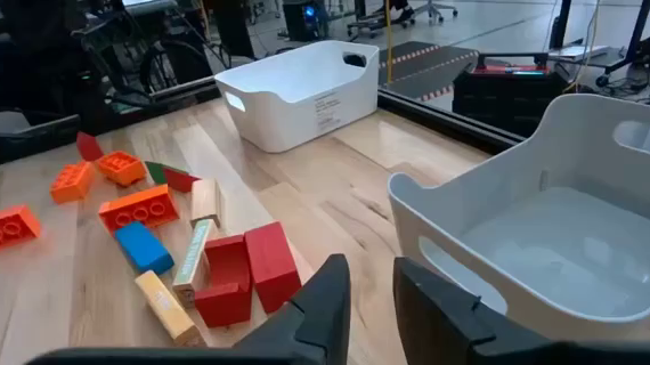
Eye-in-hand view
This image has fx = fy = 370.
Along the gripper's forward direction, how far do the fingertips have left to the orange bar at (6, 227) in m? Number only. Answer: 0.243
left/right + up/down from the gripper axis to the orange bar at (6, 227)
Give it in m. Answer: left by 0.347 / down by 0.093
